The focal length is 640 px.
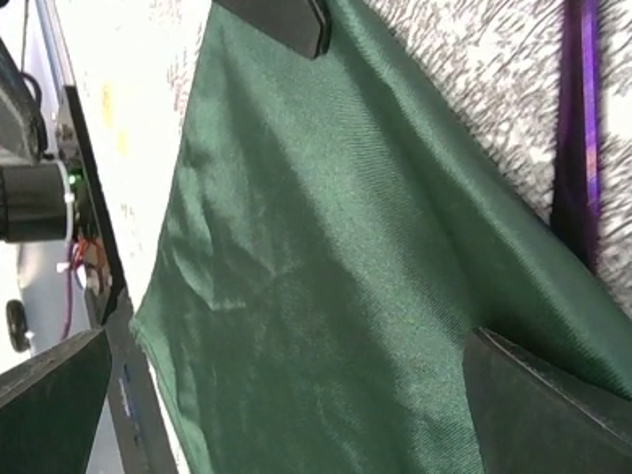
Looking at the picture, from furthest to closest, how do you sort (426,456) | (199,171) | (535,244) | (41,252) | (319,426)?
(41,252) → (199,171) → (319,426) → (426,456) → (535,244)

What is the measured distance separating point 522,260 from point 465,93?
0.145 feet

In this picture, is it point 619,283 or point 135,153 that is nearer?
point 619,283

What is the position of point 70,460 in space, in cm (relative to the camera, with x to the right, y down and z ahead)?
(-4.8, 4.3, 12.0)

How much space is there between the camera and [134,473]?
44.3 centimetres

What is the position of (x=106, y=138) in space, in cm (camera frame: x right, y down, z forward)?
(-14.4, -6.7, 43.4)

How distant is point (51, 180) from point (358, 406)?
0.363m

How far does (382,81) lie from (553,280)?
0.072 metres

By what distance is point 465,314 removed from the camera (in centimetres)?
15.2

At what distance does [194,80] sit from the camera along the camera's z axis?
0.278 m

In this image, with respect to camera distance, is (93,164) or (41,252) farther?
(41,252)

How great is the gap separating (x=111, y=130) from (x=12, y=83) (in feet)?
0.993

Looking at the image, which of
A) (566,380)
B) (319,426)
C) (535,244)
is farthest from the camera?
(319,426)

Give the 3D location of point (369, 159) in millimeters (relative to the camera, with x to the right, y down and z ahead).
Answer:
(15, -21, 180)

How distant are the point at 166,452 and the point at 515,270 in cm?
29.9

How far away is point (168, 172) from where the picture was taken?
331 millimetres

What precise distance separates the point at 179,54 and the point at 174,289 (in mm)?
115

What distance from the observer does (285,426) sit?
0.232 meters

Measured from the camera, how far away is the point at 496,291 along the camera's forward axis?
0.141 m

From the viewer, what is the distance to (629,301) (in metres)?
0.120

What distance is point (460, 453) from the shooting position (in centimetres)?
15.5

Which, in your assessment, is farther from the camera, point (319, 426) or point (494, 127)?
point (319, 426)

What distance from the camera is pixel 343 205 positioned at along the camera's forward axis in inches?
7.53
